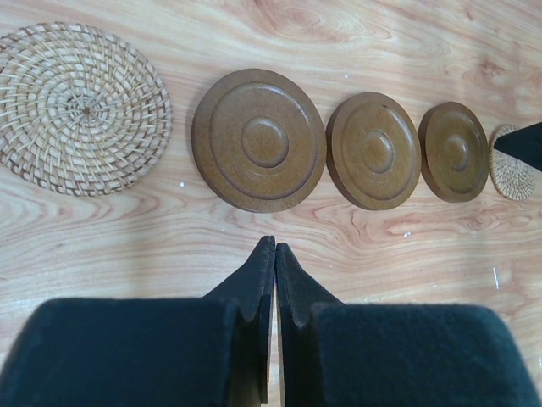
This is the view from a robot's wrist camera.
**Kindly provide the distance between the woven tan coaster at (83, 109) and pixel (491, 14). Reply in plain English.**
I'd say 0.489 m.

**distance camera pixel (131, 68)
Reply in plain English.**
Roughly 0.217 m.

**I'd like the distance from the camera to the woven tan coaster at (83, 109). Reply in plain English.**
Looks like 0.202 m.

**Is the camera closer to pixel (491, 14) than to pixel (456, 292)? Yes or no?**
no

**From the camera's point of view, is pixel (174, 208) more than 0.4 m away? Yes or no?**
no

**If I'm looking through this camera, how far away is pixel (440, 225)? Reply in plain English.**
0.351 m, roughly.

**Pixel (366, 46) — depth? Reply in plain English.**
Maybe 0.319 m.

